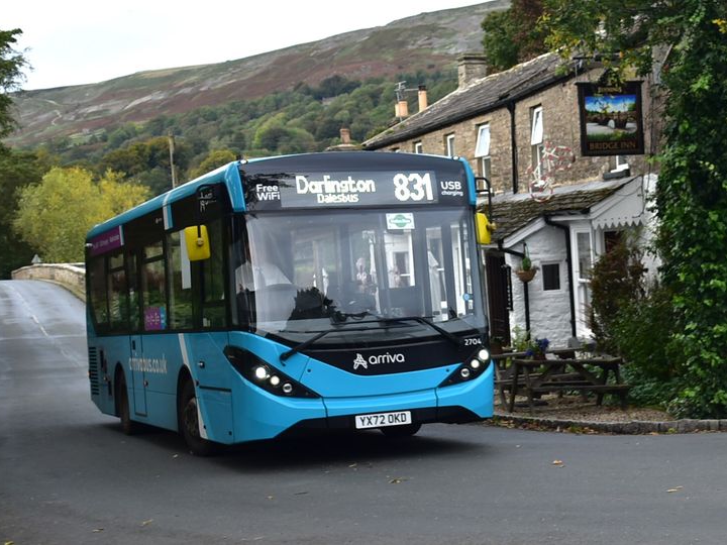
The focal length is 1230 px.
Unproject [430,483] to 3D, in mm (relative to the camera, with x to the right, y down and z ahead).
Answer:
(572, 1801, 10455)

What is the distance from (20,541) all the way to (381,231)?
4747 millimetres

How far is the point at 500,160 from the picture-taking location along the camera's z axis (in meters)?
32.4

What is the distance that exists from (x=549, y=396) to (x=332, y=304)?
8367 millimetres

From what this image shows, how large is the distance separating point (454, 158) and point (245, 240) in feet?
8.14

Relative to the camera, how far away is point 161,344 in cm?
1460

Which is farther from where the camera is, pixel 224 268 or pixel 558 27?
pixel 558 27

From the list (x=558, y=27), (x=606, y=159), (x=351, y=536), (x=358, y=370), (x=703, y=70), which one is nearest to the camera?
(x=351, y=536)

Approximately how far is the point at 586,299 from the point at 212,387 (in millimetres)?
16469

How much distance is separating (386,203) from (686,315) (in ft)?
16.4

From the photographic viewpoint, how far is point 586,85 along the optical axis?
867 inches

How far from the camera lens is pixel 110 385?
58.8ft

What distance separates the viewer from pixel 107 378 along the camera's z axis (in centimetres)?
1808

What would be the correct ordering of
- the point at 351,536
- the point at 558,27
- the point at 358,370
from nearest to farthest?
the point at 351,536 → the point at 358,370 → the point at 558,27

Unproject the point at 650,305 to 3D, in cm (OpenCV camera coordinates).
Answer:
(434, 50, 1858)

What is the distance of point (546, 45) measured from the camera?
19.4 metres

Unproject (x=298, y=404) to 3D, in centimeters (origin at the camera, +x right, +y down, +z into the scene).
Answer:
(-61, 124, 1158)

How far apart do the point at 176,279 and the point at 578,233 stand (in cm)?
1536

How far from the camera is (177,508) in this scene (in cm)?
1011

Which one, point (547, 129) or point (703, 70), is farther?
point (547, 129)

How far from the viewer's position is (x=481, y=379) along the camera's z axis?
1234cm

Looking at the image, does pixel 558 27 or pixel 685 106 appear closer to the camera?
pixel 685 106

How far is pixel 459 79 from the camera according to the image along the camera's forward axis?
45886 millimetres
